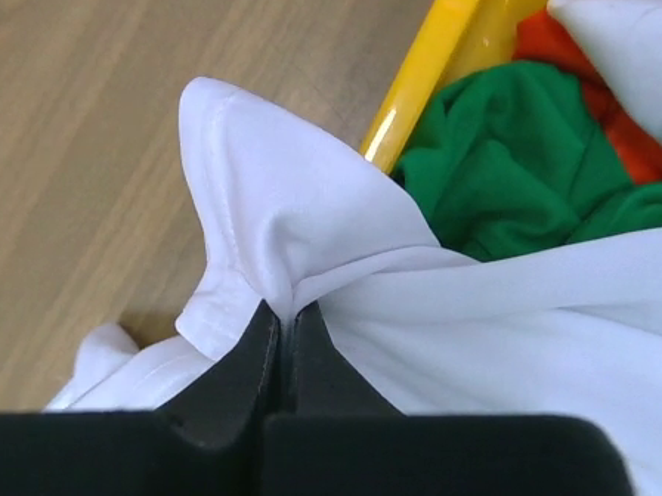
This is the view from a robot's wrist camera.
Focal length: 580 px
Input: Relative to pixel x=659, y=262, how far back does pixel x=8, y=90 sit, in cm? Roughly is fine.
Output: 7 centimetres
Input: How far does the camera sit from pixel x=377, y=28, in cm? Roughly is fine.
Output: 23 centimetres
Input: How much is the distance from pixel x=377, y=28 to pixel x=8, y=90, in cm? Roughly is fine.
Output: 16 centimetres
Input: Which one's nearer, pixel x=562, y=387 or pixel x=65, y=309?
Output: Pixel x=562, y=387
